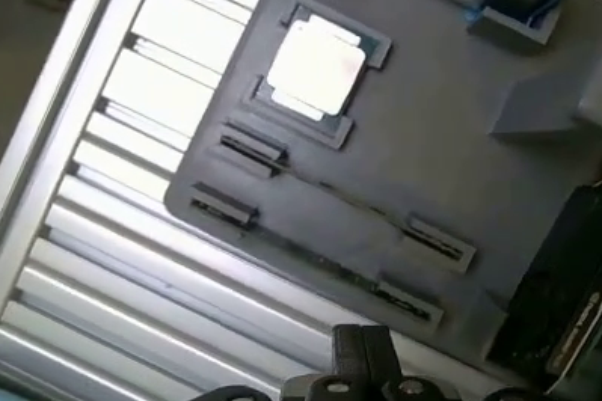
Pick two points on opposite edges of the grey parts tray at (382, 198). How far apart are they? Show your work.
Real size ≈ 17.0 cm
Edge pixels: (327, 296), (463, 13)
Apparent size = √((463 − 327)² + (296 − 13)²) = 314 px
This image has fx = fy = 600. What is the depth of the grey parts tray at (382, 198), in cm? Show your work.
Depth = focal length × real size / apparent size = 600 × 17.0 / 314 = 32.5 cm
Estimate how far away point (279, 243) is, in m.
0.33
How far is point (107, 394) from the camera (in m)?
0.34
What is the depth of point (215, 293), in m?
0.34
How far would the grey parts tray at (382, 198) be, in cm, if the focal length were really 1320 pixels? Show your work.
Depth = focal length × real size / apparent size = 1320 × 17.0 / 314 = 71.5 cm
